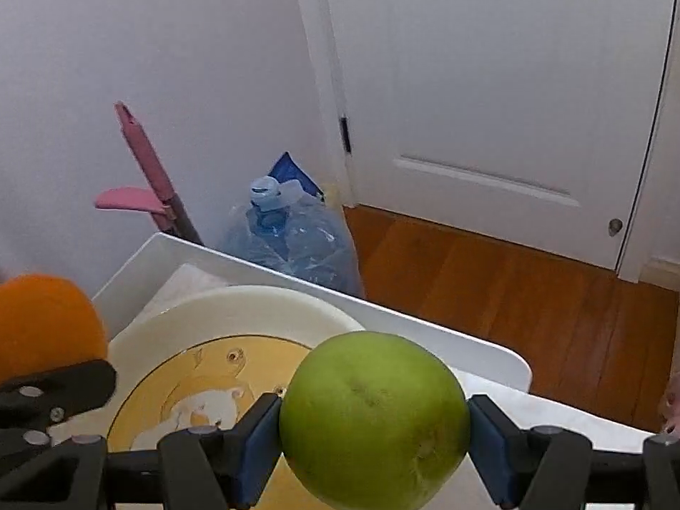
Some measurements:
1. If this photo were converted to a disparity image with closer points shown lighter, which would be darker, the orange seen at (36, 330) or the pink dustpan handle seen at (143, 162)?
the pink dustpan handle
2. Looking from the camera, on which side of the orange seen at (36, 330) would you find the green apple seen at (375, 423), left or right?
right
3. To set a block down between the green apple seen at (375, 423) and the pink dustpan handle seen at (143, 162) in the image, which side of the green apple seen at (375, 423) should it go on, left or right?
left
4. In a right-to-left scan of the image, is the orange seen at (36, 330) met after or before the midpoint?
after
5. If a fog effect that thickens with distance were added to this image, which of the pink dustpan handle seen at (143, 162) or the green apple seen at (375, 423) would look more washed out?
the pink dustpan handle
